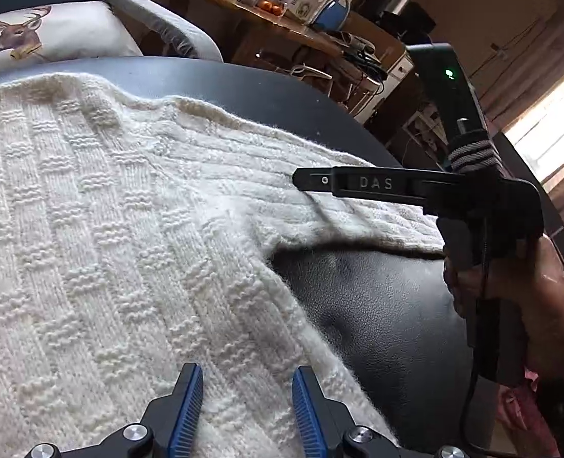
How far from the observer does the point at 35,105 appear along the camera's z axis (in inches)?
6.15

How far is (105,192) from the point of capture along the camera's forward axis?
0.149m

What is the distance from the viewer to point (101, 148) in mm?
167

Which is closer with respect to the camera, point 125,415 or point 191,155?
point 125,415

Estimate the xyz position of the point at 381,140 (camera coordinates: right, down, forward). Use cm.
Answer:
(78.8, -71.9, 235.3)

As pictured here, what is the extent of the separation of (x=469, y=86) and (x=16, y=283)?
0.242 meters

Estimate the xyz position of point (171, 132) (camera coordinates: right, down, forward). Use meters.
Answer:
(-0.076, -0.071, 0.209)

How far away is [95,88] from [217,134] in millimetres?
102

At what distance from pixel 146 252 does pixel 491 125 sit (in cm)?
276.1

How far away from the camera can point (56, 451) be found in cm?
5.0

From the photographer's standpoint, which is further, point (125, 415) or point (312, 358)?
point (312, 358)

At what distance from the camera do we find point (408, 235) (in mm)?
308

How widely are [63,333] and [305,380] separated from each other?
95 mm

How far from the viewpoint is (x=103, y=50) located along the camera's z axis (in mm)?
460

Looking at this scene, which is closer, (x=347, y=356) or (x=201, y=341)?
(x=201, y=341)

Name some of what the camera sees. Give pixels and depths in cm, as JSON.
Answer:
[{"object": "cream sweater", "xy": [41, 248], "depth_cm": 11.1}]

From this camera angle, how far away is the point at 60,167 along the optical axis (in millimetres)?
143

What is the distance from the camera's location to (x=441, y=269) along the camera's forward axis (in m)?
0.332
